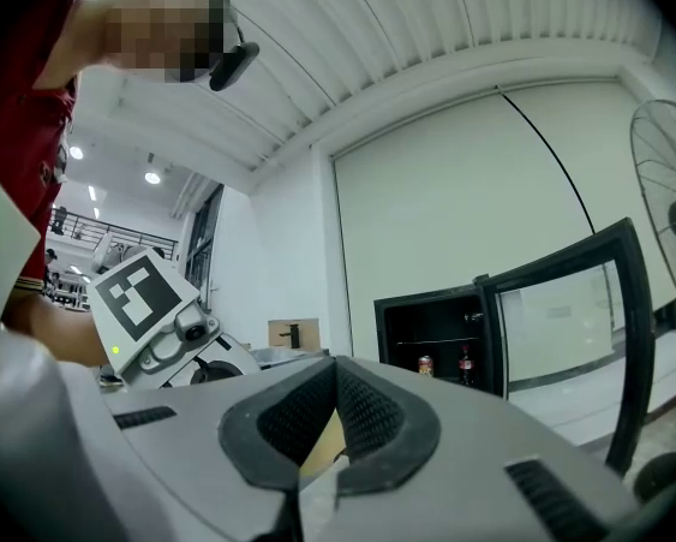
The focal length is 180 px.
How far away from the viewer does the bottle sit? Report lengths in meters. If it isn't there, say N/A.
approx. 0.60 m
Where along the depth axis is the surface at [376, 114], counting from the camera? Report lengths in meters.
approx. 1.37 m
For this image, determine the depth of the can. Report lengths in meters. If it isn't there, say N/A.
approx. 0.70 m
how far away is the mini fridge at pixel [442, 335] from the camera in this shot
Report lengths in meters. If it isn't there, say N/A.
approx. 0.73 m
